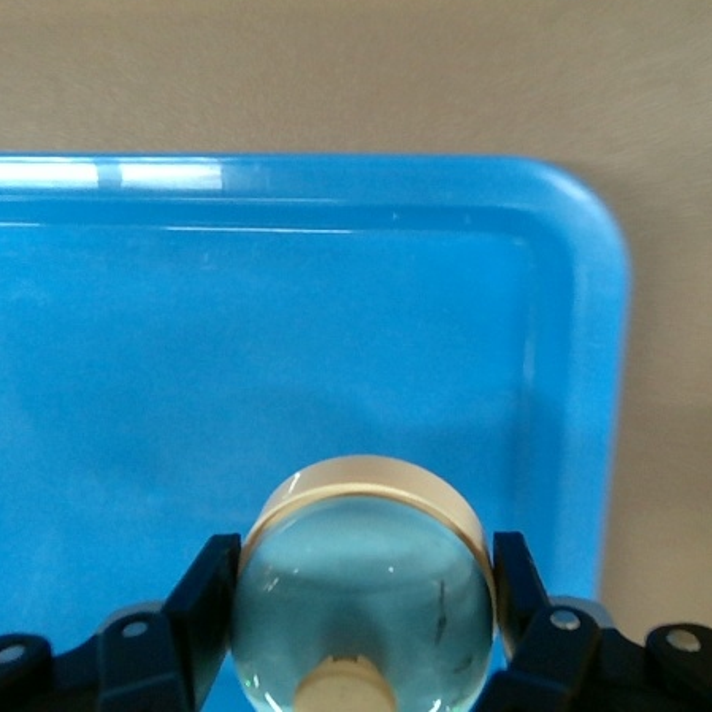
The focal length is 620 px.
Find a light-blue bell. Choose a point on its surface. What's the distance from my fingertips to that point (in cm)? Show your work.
Where the fingertips would meet: at (366, 557), depth ≈ 16.4 cm
Light-blue bell: at (367, 560), depth ≈ 12.4 cm
Forward = object depth − fingertip depth = 12.4 − 16.4 = -4.0 cm
Right of the fingertips ≈ 0.3 cm
Down from the fingertips ≈ -1.4 cm
Total distance = √(forward² + right² + down²) = √((-4.0)² + 0.3² + (-1.4)²) = 4.2 cm
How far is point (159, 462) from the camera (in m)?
0.239
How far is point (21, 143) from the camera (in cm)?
21.6
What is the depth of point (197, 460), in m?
0.236
